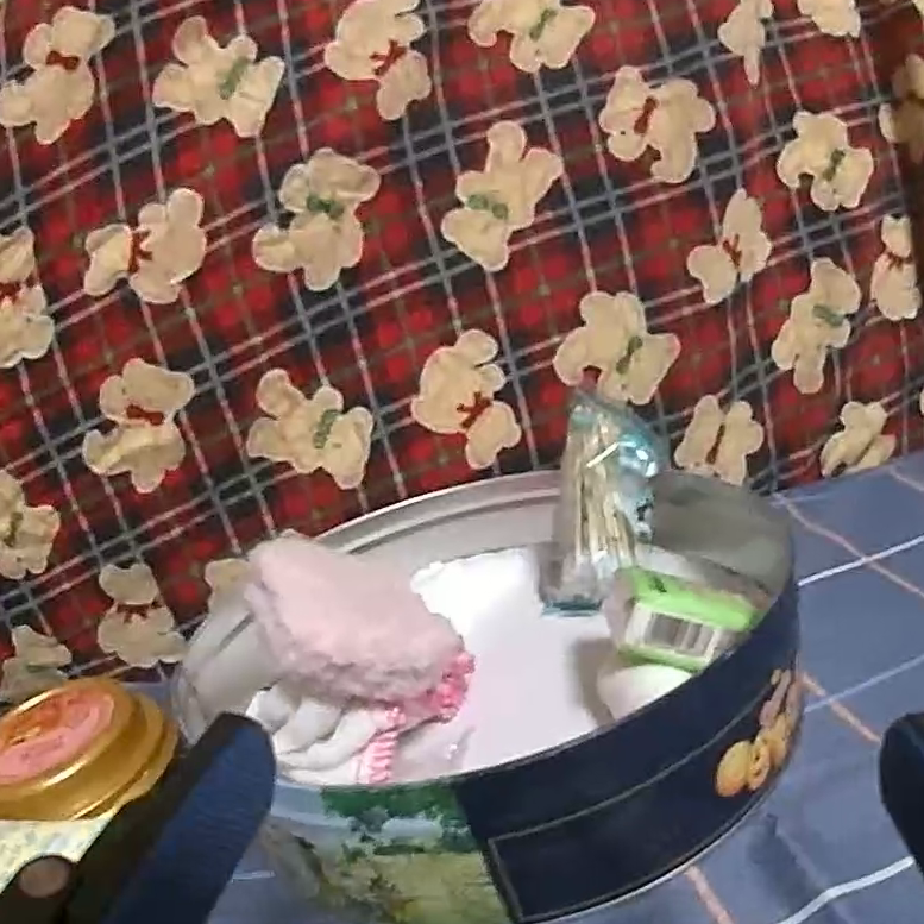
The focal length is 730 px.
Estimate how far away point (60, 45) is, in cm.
25.6
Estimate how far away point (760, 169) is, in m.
0.424
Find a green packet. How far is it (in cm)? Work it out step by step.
Pixel: (664, 620)
Edge pixels: (667, 665), (690, 581)
Size in pixels = √((690 - 667)² + (665 - 581)²) = 87 px
True size ≈ 3.3 cm
Depth = focal length · true size / size in pixels = 730 · 3.3 / 87 = 27.7 cm
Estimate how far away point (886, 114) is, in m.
0.441
